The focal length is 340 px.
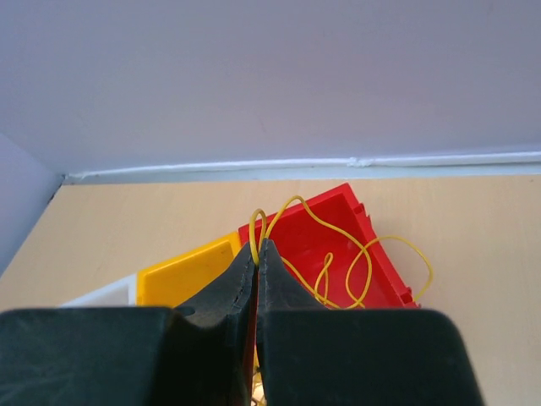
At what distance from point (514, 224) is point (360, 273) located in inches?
6.19

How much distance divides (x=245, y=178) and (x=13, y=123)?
45.4 cm

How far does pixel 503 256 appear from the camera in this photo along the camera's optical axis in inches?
12.31

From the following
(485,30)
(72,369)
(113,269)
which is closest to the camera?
(72,369)

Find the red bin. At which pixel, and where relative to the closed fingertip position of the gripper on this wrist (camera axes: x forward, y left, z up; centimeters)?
(337,222), offset (19.5, -7.2, 0.2)

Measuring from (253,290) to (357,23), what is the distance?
0.950 ft

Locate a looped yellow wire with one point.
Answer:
(296, 199)

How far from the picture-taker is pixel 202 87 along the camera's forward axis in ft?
1.346

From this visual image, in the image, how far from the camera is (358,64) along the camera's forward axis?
33.1 cm

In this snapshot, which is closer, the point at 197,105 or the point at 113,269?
the point at 197,105

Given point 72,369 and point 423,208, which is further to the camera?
point 423,208

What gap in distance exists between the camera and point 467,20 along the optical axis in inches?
10.75

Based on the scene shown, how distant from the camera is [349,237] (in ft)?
1.168

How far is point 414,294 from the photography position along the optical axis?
1.055 ft

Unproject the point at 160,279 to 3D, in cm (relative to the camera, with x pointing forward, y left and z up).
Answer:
(35.4, 11.9, -7.9)

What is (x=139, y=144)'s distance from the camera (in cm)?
55.2

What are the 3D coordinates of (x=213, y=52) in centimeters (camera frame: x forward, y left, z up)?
(36.2, 6.4, 16.7)

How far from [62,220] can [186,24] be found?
436 millimetres

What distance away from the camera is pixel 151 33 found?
0.362 metres
